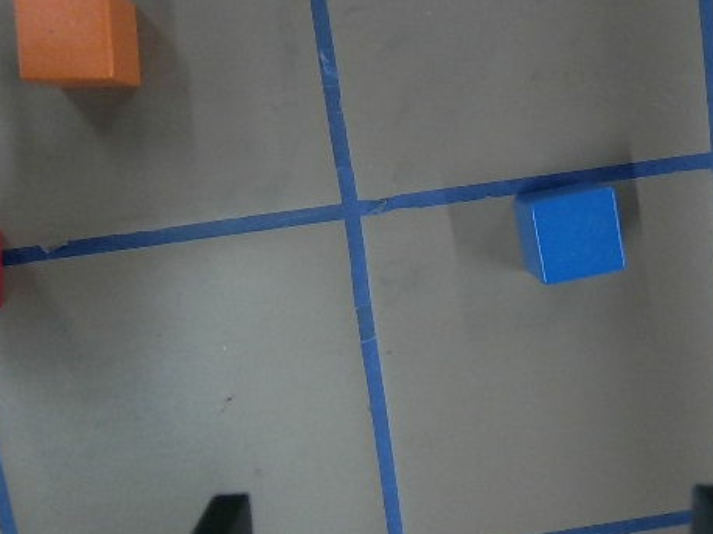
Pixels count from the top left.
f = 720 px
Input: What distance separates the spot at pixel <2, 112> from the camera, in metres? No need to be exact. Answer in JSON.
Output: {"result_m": 0.44}
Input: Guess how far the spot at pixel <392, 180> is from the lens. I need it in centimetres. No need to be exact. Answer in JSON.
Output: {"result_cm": 44}
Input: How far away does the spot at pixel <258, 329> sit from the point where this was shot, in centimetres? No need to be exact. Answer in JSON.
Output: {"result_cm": 46}
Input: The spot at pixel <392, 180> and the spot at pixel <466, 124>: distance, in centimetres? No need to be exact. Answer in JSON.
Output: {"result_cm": 6}
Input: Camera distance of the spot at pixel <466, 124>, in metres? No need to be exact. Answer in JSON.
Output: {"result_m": 0.44}
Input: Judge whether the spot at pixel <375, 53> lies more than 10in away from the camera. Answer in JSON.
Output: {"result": true}
